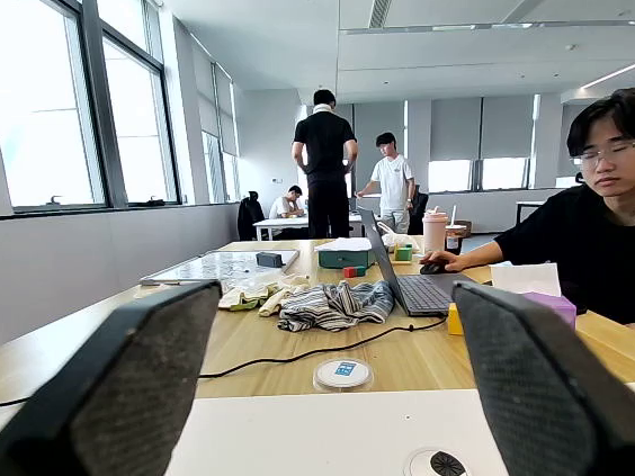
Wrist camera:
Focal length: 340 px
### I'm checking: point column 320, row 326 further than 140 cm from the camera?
no

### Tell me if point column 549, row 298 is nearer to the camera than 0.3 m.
no

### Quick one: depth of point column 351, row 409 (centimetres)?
38.8 cm

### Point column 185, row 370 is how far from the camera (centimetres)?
7.6 cm

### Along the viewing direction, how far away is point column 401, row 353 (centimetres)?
53.9 cm

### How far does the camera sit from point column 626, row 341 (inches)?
21.9 in

